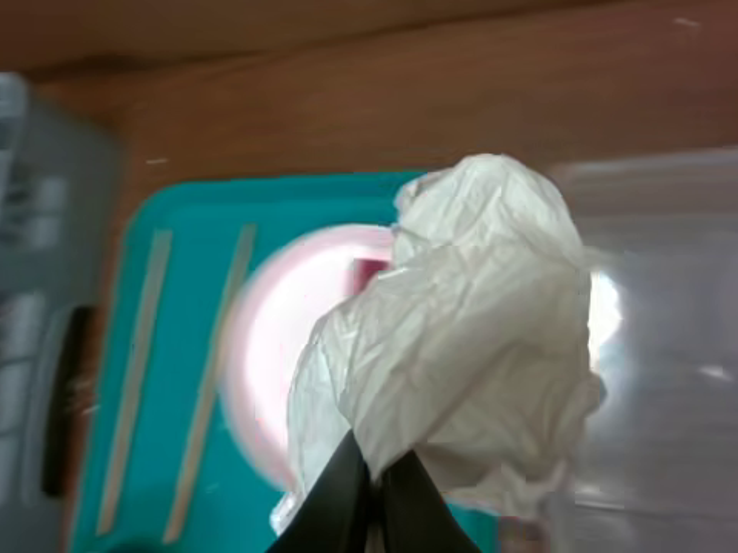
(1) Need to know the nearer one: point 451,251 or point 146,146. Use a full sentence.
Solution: Between point 451,251 and point 146,146, the one closer to the camera is point 451,251.
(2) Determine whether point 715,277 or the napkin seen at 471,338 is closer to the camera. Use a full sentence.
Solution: Between point 715,277 and the napkin seen at 471,338, the one closer to the camera is the napkin seen at 471,338.
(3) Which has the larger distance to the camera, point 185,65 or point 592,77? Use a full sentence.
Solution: Between point 185,65 and point 592,77, the one lying at greater depth is point 185,65.
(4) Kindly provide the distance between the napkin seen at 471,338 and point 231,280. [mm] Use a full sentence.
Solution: Going straight from the napkin seen at 471,338 to point 231,280 covers 314 mm.
